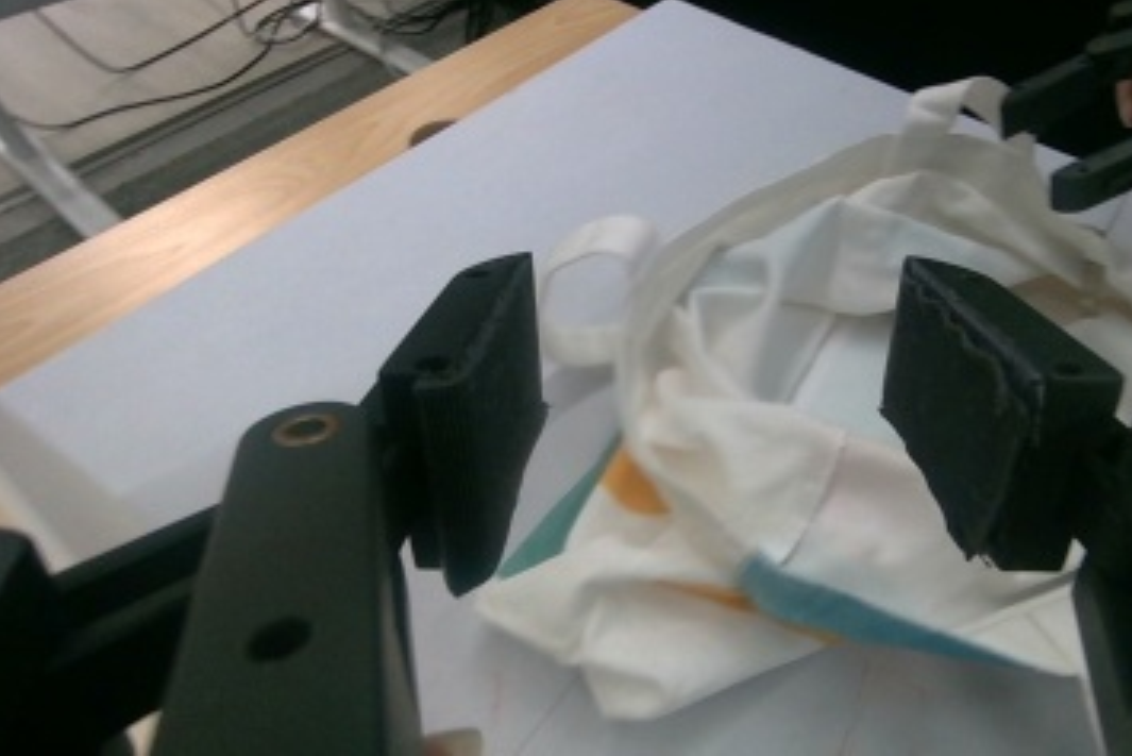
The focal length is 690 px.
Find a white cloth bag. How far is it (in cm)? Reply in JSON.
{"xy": [677, 588], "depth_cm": 23.9}
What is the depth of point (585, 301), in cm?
35.0
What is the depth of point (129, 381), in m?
0.330
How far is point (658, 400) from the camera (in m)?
0.262
